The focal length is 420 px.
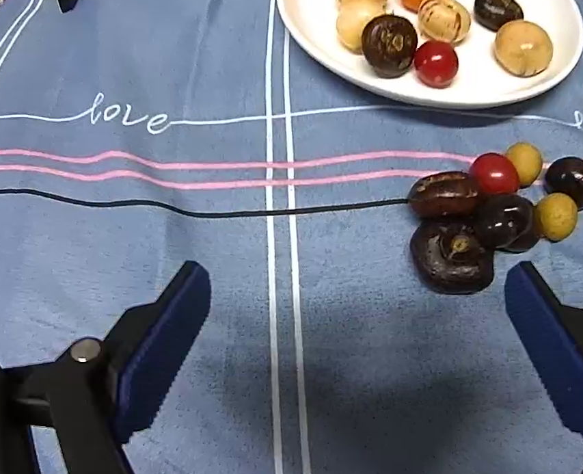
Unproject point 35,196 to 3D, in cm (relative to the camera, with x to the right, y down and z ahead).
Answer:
(-18.9, -1.9, 26.7)

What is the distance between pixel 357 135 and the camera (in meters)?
0.267

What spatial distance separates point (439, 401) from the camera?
201 millimetres

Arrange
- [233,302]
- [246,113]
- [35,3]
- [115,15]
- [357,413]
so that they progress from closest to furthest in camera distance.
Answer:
[357,413] → [233,302] → [246,113] → [115,15] → [35,3]

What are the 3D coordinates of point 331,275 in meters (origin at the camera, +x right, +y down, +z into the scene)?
(0.022, 0.022, 0.237)

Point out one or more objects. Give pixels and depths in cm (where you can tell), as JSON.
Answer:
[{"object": "white plate", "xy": [562, 18], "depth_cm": 26.1}, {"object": "black cable", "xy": [208, 215]}]

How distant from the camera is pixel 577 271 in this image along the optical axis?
21.3cm

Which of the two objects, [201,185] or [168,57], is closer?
[201,185]

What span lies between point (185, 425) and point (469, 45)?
1.073 feet

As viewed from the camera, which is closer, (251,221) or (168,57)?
(251,221)

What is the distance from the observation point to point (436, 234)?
8.48 inches

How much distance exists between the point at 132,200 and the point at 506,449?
0.260 meters

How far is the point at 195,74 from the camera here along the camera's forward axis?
11.74 inches

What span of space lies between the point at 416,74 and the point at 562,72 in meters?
0.106

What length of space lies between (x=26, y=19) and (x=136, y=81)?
21.5 centimetres

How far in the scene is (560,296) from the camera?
8.33 inches

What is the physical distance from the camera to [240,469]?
7.72 inches

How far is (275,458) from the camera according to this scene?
197 millimetres
